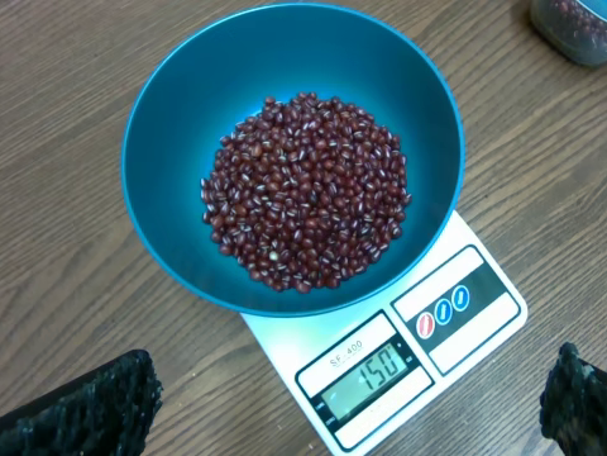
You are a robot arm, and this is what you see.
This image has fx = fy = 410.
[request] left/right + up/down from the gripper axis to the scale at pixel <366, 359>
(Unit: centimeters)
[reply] right: 0.6; down: 11.2
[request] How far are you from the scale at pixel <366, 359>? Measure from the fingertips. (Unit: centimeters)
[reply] 16.5
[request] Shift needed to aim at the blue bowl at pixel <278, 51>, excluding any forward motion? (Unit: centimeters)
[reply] left: 4.7; up: 6.0
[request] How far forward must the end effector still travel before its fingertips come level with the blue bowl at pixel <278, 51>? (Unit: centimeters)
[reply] 19.6
